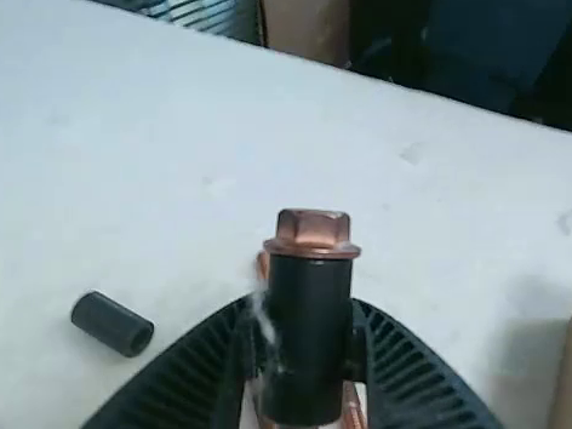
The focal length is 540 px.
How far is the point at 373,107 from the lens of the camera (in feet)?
1.721

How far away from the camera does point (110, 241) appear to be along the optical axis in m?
0.339

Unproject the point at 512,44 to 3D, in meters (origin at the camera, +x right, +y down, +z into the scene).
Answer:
(0.196, -0.148, 0.465)

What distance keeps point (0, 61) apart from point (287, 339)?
0.560 meters

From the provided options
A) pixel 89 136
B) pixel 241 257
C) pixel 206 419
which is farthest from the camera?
pixel 89 136

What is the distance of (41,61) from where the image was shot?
0.573m

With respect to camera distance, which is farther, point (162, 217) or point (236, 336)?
point (162, 217)

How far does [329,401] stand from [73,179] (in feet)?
1.061

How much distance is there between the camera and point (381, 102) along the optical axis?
0.537 m

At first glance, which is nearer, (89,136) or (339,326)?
(339,326)

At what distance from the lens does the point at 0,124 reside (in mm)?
458

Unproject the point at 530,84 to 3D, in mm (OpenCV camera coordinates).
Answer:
(214, -114, 469)

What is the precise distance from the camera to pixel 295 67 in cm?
60.1

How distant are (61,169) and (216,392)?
0.349m

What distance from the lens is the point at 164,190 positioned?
1.275 feet

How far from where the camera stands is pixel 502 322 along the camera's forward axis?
294 mm

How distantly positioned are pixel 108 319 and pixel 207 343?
16.8 centimetres

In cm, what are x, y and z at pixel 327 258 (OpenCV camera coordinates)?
(0.9, 0.9, 11.5)

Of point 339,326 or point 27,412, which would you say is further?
point 27,412

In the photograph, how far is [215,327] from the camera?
115 mm

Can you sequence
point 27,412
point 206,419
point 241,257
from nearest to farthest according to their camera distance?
1. point 206,419
2. point 27,412
3. point 241,257

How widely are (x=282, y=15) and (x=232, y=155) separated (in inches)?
44.68

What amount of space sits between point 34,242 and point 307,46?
138.3 centimetres
